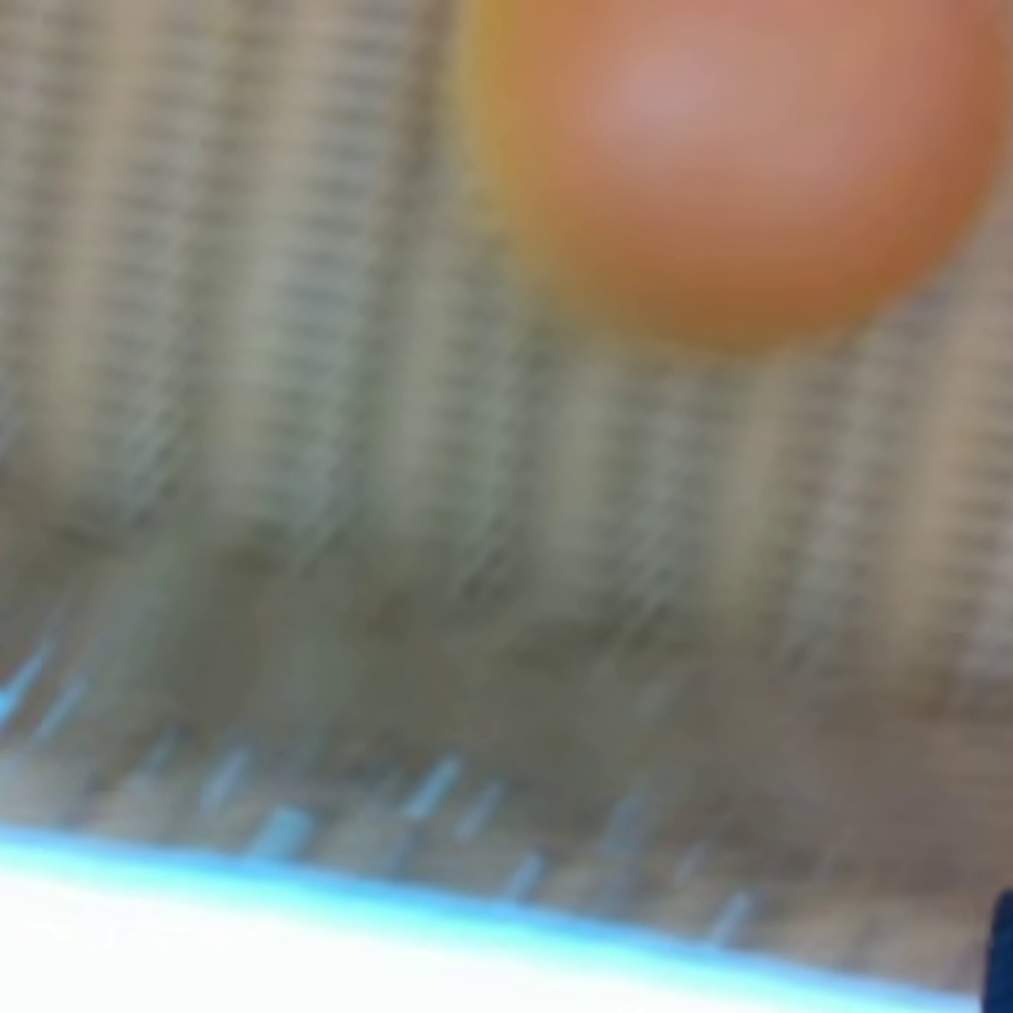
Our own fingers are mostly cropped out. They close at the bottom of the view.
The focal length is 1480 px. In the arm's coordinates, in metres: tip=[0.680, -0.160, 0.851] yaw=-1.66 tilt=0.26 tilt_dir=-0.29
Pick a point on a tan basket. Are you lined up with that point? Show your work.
Tan basket: at (87, 438)
Where the gripper would land: (341, 694)
Gap right in the image ≈ -0.039 m
Gap up in the image ≈ 0.041 m
Image right, in the arm's axes = (cos(yaw), sin(yaw)) = (cos(-1.66), sin(-1.66)) = (-0.089, -0.996)
Image up, in the arm's axes = (-sin(yaw), cos(yaw)) = (0.996, -0.089)
Move = gap right × image right + gap up × image up = -0.039 × (-0.089, -0.996) + 0.041 × (0.996, -0.089) = (0.044, 0.035) m
Goal = tip + move = (0.680, -0.160) + (0.044, 0.035) = (0.724, -0.125) m
Length of the move = √(0.044² + 0.035²) = 0.056 m
Lined up (within 0.02 m)? 0.056 ≥ 0.02, so no
